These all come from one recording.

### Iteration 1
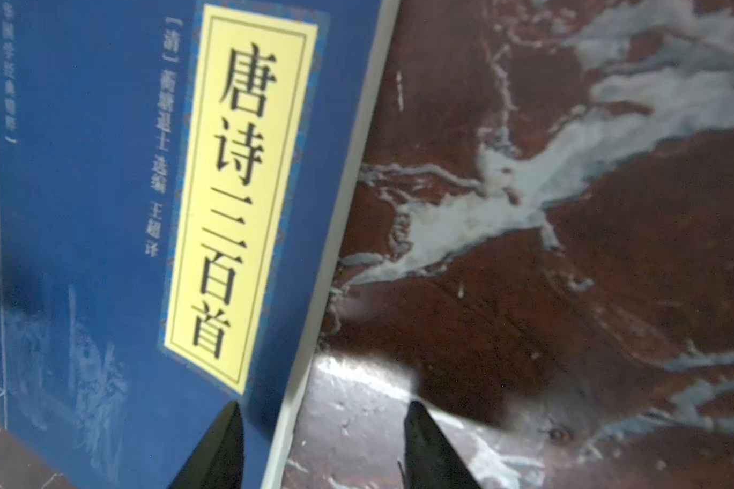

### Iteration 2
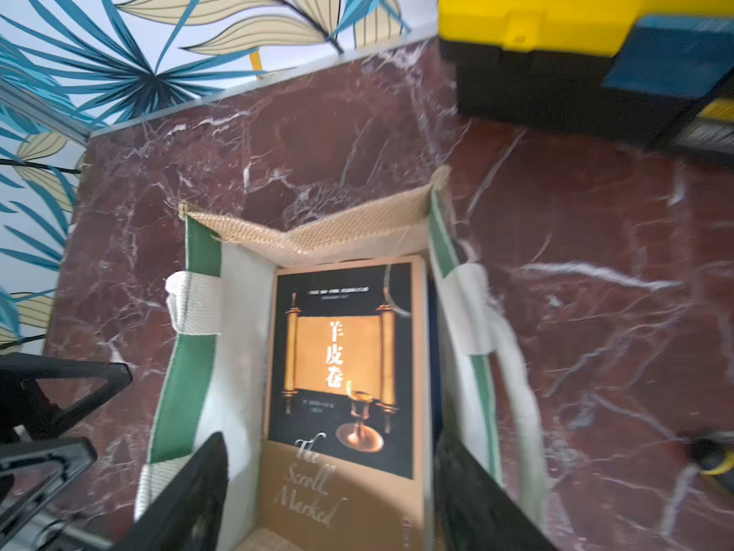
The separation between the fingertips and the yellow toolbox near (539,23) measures 0.327 m.
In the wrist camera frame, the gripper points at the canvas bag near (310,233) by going up.
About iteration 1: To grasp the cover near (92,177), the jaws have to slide left.
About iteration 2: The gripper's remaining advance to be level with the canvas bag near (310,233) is 0.136 m.
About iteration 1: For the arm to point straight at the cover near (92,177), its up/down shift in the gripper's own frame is 0.048 m up.
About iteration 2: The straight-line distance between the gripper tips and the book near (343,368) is 0.159 m.
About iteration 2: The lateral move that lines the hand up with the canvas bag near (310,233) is 0.014 m to the left.
